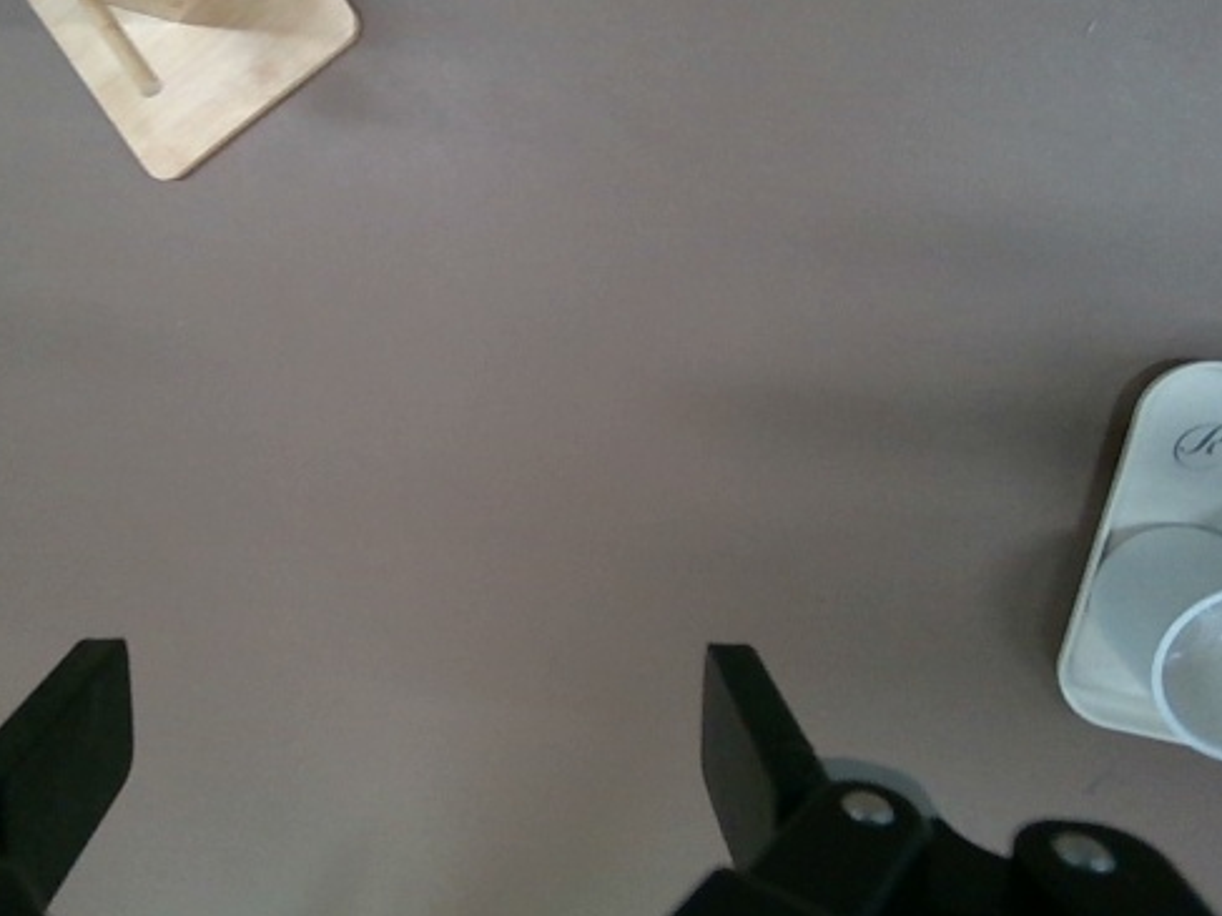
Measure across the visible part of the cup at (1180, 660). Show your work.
Actual size ≈ 11.4 cm
Edges: (1180, 525), (1180, 739)
Size in the image = 739 − 525 = 214 px
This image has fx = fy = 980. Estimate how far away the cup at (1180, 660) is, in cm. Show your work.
Depth = focal length × actual size / size in the image = 980 × 11.4 / 214 = 52.2 cm
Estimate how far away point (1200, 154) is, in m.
0.512
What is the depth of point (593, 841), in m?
0.644
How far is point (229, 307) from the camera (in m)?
0.619
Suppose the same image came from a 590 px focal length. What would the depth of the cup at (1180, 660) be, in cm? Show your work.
Depth = focal length × actual size / size in the image = 590 × 11.4 / 214 = 31.4 cm
